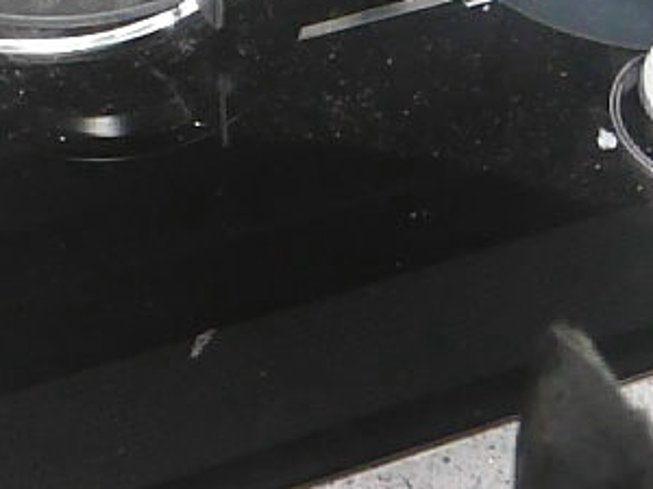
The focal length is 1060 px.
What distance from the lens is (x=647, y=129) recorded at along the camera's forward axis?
0.33 m

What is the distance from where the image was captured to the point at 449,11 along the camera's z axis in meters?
0.35

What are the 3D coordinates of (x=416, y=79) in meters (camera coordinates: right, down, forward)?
(0.029, -0.053, 0.340)

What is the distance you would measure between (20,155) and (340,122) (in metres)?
0.10

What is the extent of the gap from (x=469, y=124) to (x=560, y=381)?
23.2cm

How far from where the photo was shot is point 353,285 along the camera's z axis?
305 millimetres

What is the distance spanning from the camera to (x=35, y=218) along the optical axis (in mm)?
309

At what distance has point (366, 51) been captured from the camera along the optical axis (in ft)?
1.13

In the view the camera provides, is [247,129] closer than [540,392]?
No

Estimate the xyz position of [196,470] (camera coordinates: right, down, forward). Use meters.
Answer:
(-0.034, 0.059, 0.279)

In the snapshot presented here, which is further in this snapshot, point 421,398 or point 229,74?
point 229,74

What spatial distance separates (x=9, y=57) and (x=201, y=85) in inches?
2.41

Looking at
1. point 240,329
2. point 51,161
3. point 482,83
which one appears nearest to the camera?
point 240,329

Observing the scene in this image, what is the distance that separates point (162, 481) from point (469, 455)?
8.1 cm

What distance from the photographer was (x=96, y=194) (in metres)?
0.31

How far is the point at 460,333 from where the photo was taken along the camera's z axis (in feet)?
0.99

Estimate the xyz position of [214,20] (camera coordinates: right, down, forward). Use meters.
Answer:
(-0.035, -0.070, 0.328)

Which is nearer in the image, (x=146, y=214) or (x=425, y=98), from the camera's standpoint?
(x=146, y=214)

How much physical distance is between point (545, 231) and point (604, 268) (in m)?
0.02

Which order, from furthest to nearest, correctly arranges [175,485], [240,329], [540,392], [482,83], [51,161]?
1. [482,83]
2. [51,161]
3. [240,329]
4. [175,485]
5. [540,392]

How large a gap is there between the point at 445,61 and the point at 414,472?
5.24 inches

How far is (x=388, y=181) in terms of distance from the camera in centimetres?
32.2

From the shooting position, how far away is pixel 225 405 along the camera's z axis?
11.30 inches
